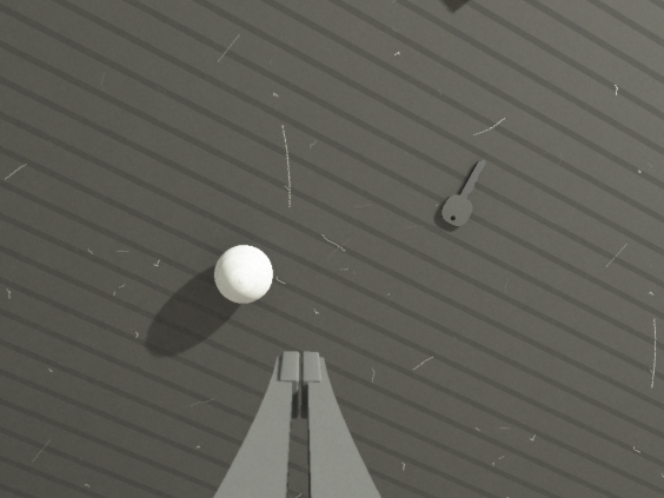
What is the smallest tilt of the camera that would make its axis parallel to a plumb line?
12°.
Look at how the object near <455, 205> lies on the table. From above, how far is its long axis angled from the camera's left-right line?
62°.
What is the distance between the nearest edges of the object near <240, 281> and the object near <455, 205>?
14.0 cm.
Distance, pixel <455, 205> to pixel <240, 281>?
17.7 cm.
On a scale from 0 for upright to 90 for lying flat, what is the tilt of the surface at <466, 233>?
90°.
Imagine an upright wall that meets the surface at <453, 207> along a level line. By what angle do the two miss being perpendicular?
0°.
